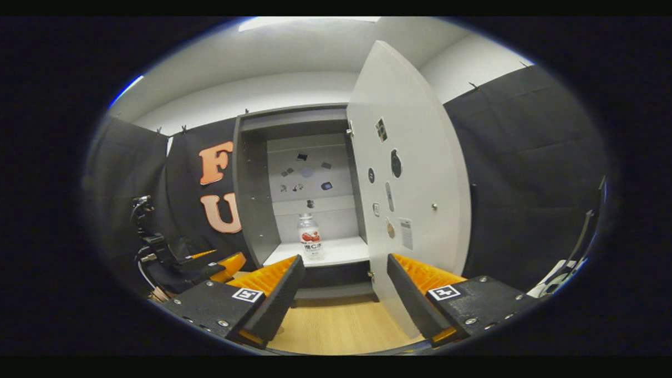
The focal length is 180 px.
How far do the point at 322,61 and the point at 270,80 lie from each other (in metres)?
0.55

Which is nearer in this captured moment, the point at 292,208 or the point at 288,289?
the point at 288,289

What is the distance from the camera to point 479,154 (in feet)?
2.38

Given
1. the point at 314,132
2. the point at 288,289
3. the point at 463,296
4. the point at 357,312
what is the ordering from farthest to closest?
the point at 314,132, the point at 357,312, the point at 288,289, the point at 463,296

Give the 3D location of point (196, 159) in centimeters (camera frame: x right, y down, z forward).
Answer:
(-92.3, -22.3, 87.7)

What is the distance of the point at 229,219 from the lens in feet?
2.87

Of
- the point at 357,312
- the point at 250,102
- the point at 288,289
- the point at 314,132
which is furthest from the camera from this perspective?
the point at 250,102

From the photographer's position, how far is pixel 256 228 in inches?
22.65

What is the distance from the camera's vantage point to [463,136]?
2.671 feet

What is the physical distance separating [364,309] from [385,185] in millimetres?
621

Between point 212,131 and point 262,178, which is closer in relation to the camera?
point 262,178

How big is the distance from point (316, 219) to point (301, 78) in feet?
5.10

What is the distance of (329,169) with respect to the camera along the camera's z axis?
831 millimetres

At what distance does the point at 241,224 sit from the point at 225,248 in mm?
573

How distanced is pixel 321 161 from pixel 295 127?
0.25 meters

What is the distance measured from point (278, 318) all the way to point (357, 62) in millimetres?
2126

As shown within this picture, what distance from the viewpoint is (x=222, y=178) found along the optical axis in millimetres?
892

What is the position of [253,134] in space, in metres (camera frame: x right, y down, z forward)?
(-0.318, -0.234, 0.594)

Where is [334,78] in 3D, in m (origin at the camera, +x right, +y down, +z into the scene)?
(-0.028, -1.304, 1.512)

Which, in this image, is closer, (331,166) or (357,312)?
(357,312)

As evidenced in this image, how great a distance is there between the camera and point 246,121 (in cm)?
51.9

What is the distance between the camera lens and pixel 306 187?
81.8 centimetres

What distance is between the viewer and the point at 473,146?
0.76m
